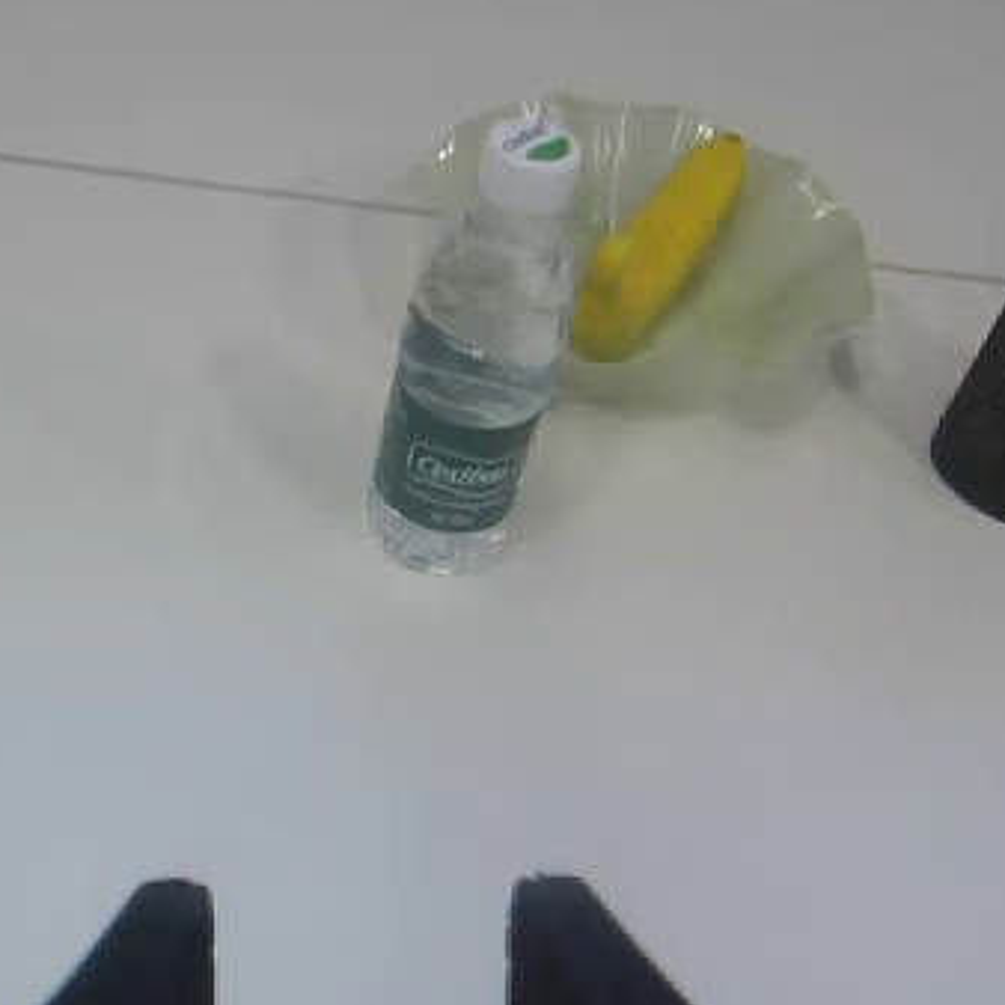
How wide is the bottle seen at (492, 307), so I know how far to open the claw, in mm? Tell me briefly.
The span of the bottle seen at (492, 307) from edge to edge is 53mm.
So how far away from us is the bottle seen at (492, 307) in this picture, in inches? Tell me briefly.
In camera coordinates, the bottle seen at (492, 307) has a depth of 19.5in.
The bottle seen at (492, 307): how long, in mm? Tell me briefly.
Lengthwise, the bottle seen at (492, 307) comes in at around 176mm.
